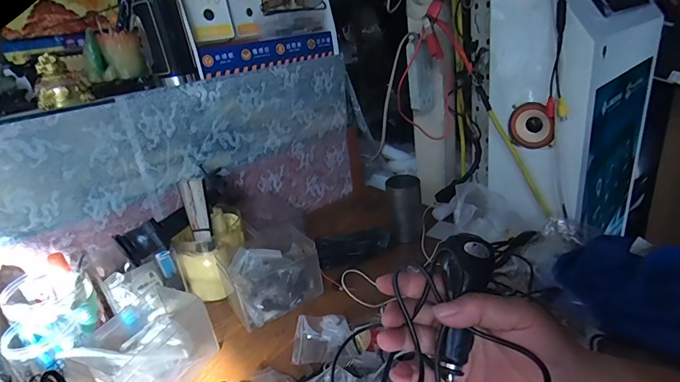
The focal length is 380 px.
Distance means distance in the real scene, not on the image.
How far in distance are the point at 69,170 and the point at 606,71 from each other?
94.8 cm

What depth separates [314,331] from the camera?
0.518 meters

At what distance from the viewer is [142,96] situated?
615 mm

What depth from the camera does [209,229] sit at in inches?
23.86

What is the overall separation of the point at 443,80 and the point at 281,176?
37.6 centimetres

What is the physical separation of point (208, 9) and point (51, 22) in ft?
5.746

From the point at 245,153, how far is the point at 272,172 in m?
0.072

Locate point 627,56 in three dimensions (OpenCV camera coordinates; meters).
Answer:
(0.537, -0.251, 0.713)

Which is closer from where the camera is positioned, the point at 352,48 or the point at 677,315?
the point at 677,315

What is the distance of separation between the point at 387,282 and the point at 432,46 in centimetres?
49.1

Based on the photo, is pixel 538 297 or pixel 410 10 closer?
pixel 538 297

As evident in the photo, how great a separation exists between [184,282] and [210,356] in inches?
5.30

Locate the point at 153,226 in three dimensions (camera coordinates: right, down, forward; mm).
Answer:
(-273, 52, 559)

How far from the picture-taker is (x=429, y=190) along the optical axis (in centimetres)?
82.4

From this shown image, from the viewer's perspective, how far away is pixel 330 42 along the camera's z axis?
834 mm

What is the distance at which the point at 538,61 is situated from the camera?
1.106 m

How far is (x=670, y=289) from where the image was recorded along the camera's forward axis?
0.440 metres

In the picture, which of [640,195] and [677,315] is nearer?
[677,315]

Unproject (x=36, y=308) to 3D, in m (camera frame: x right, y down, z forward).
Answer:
(-0.412, 0.160, 0.518)

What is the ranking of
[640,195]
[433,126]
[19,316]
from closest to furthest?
[19,316]
[433,126]
[640,195]

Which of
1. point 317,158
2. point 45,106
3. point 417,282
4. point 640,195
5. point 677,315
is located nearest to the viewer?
point 417,282

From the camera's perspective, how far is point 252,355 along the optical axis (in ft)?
1.712

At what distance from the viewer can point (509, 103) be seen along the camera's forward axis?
1.323m
